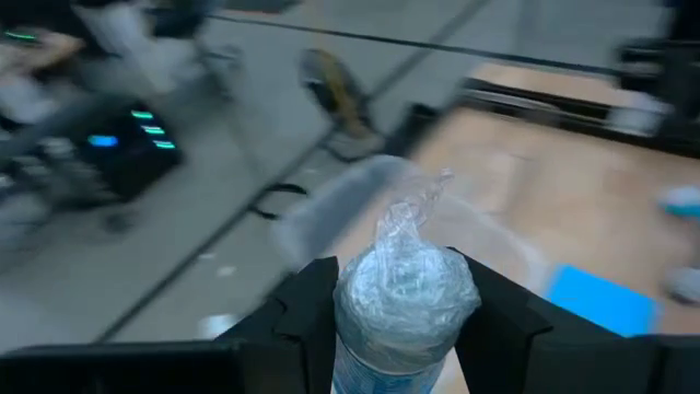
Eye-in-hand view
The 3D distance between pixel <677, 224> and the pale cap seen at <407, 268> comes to 2.0 feet.
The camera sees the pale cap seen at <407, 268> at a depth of 0.2 feet.
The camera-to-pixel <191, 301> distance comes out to 5.2 feet.
